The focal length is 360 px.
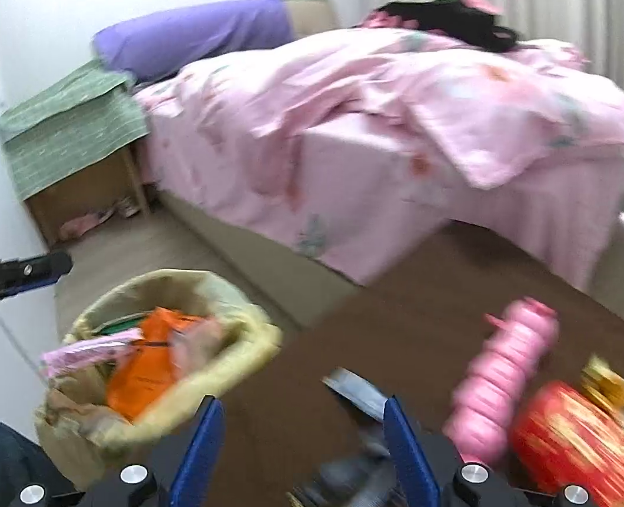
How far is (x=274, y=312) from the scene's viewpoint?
1021 millimetres

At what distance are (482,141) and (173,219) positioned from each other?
5.167ft

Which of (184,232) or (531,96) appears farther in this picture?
(184,232)

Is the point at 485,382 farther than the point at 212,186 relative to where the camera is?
No

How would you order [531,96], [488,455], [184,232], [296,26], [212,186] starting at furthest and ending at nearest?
[296,26], [184,232], [212,186], [531,96], [488,455]

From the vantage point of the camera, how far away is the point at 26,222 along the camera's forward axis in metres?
1.234

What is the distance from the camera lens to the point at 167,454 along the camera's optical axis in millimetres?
77

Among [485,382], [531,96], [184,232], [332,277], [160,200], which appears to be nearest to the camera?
[485,382]

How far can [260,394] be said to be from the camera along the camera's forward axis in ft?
0.751

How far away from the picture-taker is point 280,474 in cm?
18.2

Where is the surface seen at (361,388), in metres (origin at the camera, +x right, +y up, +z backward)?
(0.032, -0.084, -0.215)

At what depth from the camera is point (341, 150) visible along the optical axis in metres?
0.534

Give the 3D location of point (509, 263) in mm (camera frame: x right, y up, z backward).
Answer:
(196, -4, -326)

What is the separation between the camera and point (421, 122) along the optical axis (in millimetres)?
390

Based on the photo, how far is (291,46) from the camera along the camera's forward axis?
633mm

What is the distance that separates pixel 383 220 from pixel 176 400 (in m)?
0.379

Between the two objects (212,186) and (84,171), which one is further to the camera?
(84,171)

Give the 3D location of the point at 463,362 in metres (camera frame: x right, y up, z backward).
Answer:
(0.110, -0.075, -0.237)

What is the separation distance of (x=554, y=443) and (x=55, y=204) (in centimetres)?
219.4

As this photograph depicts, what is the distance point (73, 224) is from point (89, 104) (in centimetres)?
72.5

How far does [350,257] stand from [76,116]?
147.9cm

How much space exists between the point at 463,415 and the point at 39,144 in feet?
5.924

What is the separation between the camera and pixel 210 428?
9.5 centimetres
